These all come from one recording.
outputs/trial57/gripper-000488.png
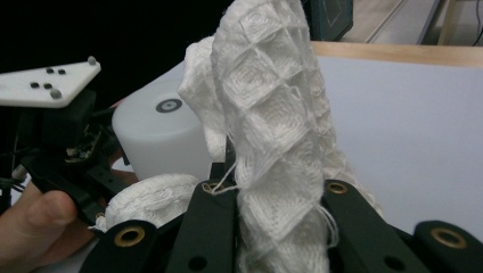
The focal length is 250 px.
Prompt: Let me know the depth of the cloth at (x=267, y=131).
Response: 66 mm

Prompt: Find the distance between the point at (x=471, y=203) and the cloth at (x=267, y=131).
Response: 226 mm

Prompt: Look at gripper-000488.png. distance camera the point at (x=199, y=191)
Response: 74 mm

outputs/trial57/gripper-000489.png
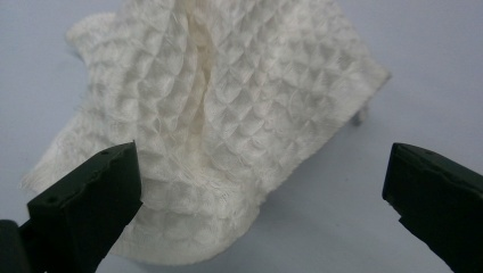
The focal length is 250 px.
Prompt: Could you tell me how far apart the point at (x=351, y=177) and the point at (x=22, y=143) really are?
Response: 220 mm

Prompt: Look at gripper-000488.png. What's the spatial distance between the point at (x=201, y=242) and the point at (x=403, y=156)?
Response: 256 mm

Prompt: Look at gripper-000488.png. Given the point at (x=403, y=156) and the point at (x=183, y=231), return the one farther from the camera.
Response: the point at (x=403, y=156)

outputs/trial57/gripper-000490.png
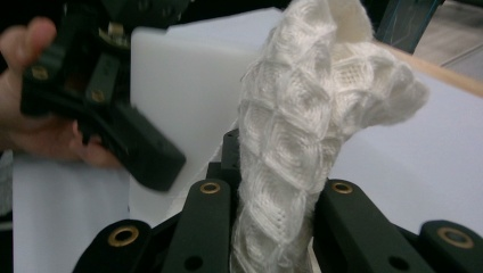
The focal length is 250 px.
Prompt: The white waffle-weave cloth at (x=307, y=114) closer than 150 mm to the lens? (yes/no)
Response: yes

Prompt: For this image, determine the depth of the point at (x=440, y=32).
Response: 2230 mm

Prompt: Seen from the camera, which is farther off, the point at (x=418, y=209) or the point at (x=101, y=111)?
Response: the point at (x=418, y=209)

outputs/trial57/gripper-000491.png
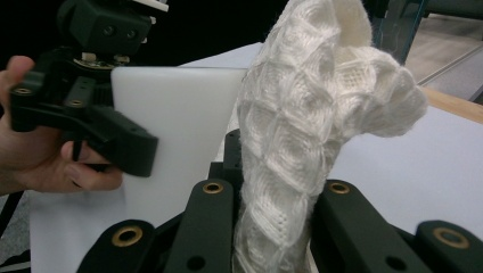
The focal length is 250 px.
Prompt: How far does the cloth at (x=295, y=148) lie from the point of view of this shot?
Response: 65 mm

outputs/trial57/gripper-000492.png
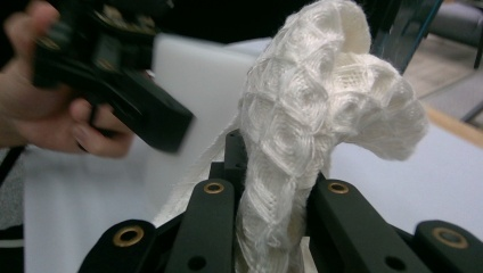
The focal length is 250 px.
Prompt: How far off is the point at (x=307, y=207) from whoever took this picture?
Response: 75 mm

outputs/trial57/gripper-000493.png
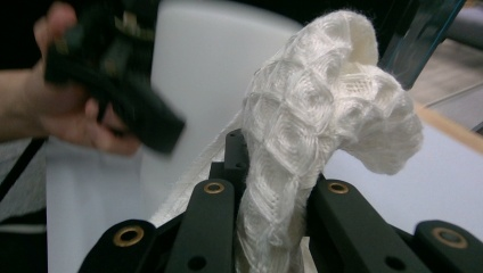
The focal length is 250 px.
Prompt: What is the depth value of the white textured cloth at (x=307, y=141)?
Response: 68 mm

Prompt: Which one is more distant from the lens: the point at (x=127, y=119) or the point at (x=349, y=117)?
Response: the point at (x=127, y=119)

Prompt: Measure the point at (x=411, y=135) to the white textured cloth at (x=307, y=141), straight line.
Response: 45 mm

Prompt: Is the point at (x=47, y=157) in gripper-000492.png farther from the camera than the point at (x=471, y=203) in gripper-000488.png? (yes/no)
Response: yes

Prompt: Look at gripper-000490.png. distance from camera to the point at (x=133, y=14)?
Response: 153 mm

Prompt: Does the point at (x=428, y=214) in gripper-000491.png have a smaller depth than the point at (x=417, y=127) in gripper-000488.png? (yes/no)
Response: yes

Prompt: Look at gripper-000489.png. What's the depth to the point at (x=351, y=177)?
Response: 158 mm

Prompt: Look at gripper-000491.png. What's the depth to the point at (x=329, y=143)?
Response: 69 mm

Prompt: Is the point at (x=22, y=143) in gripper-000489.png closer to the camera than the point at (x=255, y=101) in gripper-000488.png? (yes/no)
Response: no

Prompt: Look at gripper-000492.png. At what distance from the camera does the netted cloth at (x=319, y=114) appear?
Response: 67 mm

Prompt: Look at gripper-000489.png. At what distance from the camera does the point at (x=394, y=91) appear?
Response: 171 mm

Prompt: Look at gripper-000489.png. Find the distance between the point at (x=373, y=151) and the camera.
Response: 161 mm

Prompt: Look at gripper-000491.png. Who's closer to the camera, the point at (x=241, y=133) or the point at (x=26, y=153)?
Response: the point at (x=241, y=133)

